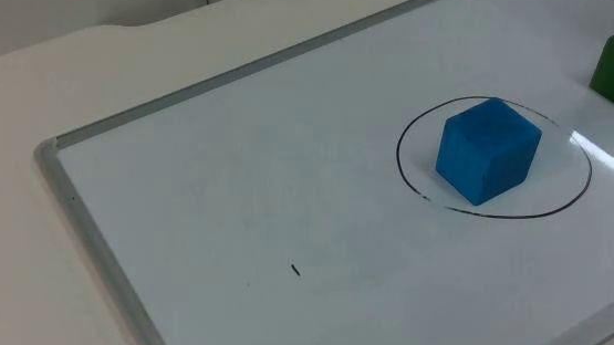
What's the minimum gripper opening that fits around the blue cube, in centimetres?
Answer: 7.5 cm.
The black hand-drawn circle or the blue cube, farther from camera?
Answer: The black hand-drawn circle.
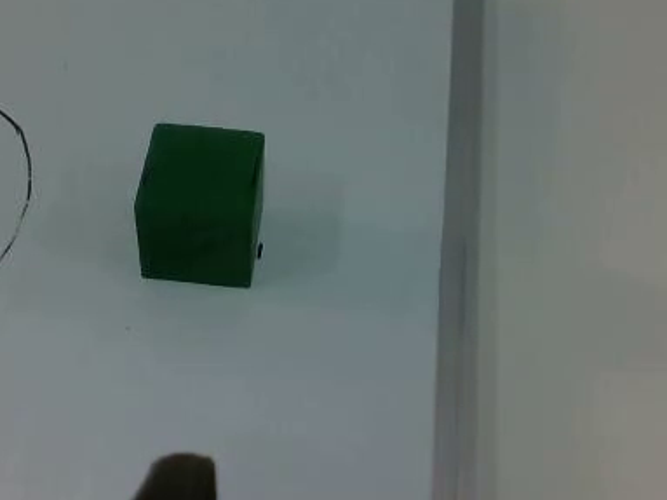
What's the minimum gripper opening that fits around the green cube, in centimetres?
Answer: 5.0 cm.
